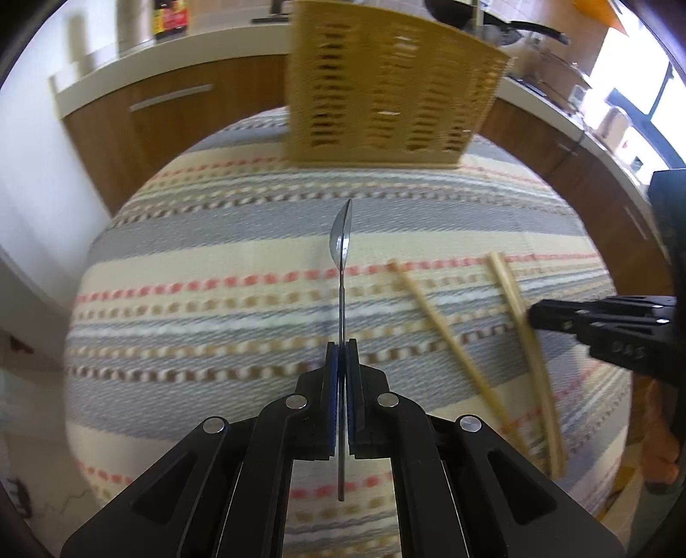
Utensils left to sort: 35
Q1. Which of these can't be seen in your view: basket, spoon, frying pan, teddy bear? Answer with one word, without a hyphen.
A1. Teddy

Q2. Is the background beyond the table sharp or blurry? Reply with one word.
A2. Blurry

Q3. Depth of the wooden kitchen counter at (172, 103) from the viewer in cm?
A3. approx. 26.6 cm

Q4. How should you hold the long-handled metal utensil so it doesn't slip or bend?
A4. Firmly but gently, by its handle

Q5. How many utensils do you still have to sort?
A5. I still have 35 utensils to sort.

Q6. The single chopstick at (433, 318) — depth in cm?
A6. approx. 16.0 cm

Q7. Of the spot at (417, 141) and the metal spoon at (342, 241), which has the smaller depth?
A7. the metal spoon at (342, 241)

